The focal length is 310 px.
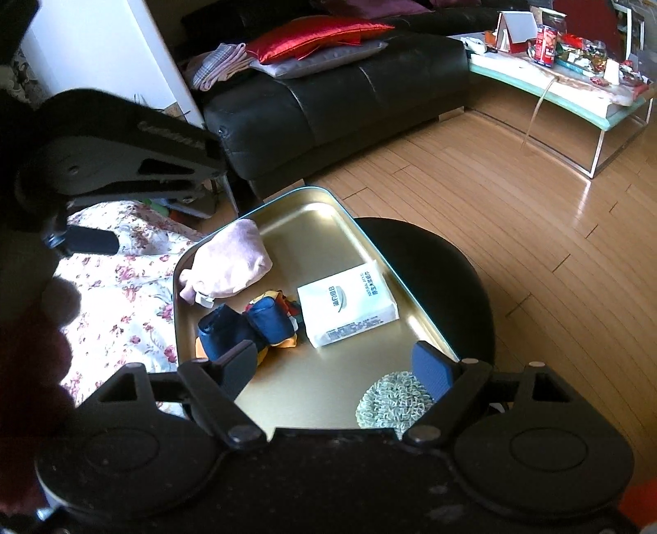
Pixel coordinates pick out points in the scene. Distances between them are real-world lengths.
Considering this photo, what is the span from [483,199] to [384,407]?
77.8 cm

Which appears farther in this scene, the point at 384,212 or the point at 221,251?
the point at 384,212

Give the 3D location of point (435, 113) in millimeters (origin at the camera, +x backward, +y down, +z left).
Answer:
(-1016, -601, -385)

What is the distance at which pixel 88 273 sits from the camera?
39.0 centimetres

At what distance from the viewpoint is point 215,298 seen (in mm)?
300

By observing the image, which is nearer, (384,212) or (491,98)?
(384,212)

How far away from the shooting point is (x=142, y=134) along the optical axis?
0.07m

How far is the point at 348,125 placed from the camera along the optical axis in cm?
87.8

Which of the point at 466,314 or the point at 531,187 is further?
the point at 531,187

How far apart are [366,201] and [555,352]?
653mm

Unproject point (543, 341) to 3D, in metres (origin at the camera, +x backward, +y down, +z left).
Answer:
(-0.509, 0.145, -0.427)

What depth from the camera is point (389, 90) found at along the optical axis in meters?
0.85

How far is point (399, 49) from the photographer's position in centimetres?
79.8

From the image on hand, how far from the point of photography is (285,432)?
0.06 meters

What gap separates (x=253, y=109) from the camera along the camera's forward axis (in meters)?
0.75

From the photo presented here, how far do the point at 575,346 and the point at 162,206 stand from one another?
126.8cm

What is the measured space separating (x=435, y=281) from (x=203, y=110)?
3.325 ft
